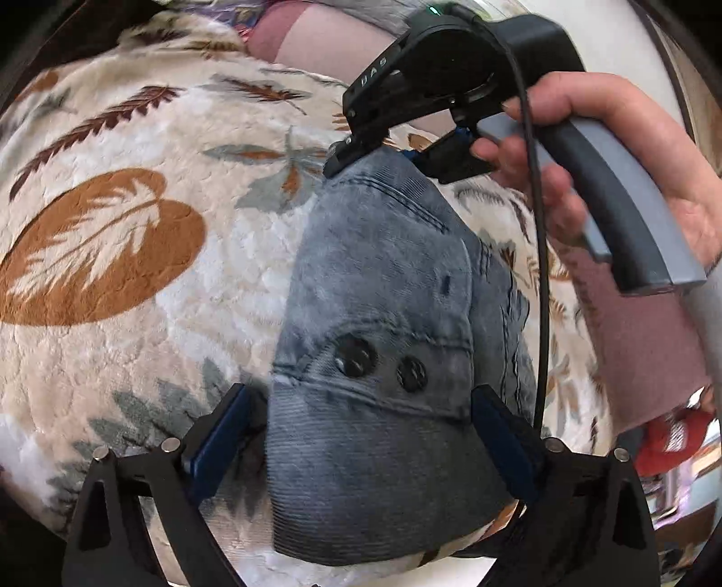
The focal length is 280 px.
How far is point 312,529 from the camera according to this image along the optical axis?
0.066 metres

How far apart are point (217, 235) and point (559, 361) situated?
15.95 inches

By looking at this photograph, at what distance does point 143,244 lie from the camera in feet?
0.358

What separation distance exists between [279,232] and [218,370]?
9.5 centimetres

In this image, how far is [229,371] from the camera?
0.360 feet

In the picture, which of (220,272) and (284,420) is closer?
(284,420)

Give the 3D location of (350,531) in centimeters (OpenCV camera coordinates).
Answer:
(-0.3, 7.0, 6.8)

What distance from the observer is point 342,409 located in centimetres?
8.6

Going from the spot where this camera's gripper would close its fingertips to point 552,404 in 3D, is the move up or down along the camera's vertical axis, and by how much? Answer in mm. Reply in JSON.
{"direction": "down", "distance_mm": 71}

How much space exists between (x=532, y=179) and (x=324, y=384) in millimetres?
118

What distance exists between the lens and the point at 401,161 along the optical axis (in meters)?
0.145

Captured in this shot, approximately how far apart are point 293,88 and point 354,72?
0.235 m

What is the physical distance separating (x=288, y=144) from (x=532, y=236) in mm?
555

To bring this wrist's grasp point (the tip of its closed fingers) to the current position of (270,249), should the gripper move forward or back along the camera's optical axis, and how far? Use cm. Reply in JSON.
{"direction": "forward", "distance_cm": 2.4}

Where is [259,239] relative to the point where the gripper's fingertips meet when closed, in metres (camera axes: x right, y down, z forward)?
(-0.059, -0.076, 0.023)

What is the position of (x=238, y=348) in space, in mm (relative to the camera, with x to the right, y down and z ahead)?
(-55, 17, 117)

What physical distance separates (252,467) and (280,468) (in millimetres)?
32

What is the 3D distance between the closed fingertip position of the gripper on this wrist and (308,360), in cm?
4.5

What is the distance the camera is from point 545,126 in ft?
0.285

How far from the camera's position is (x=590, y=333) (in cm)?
46.6

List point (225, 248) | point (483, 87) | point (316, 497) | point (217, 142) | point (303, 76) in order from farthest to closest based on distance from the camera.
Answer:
point (303, 76)
point (217, 142)
point (225, 248)
point (483, 87)
point (316, 497)

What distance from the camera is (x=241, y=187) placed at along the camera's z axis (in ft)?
0.545

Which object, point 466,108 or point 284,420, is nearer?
point 284,420

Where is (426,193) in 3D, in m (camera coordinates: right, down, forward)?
(0.039, -0.068, 0.148)

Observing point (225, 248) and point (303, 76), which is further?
point (303, 76)

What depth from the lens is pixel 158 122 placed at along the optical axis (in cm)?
15.1

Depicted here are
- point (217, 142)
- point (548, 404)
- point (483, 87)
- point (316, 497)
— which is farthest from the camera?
point (548, 404)
